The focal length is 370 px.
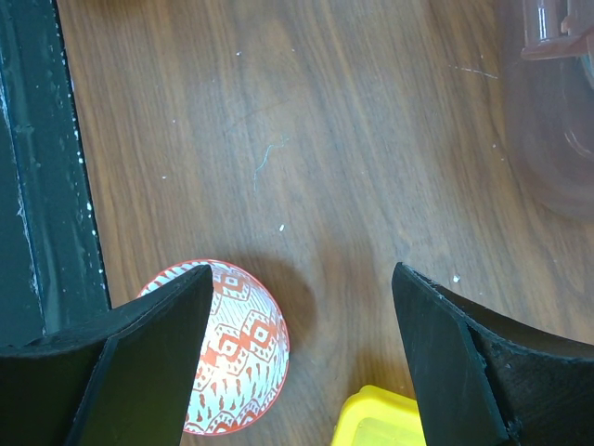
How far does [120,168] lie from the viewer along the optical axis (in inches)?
12.45

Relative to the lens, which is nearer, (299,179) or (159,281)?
(159,281)

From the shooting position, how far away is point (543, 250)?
0.883 feet

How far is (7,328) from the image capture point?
31.8cm

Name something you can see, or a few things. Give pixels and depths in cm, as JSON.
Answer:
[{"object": "red bowl", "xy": [237, 347], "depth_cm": 28.8}, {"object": "bench", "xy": [278, 122], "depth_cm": 29.9}]

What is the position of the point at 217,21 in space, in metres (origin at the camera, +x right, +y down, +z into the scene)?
(-0.074, -0.176, 0.308)

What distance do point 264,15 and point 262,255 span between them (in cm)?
20.0

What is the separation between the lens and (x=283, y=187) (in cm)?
29.7

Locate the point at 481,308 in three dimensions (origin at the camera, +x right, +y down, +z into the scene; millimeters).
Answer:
(48, 21, 98)

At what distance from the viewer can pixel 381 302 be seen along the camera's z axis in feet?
0.93

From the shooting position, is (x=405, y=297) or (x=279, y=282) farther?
(x=279, y=282)

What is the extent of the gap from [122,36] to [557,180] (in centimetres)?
37.8

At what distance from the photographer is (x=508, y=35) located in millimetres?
276

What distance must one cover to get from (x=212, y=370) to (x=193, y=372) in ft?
0.57

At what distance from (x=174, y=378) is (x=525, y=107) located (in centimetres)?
29.7

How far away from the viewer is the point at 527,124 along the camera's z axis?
27.2 centimetres

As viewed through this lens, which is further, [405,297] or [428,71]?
[428,71]

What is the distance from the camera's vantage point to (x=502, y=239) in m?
0.27
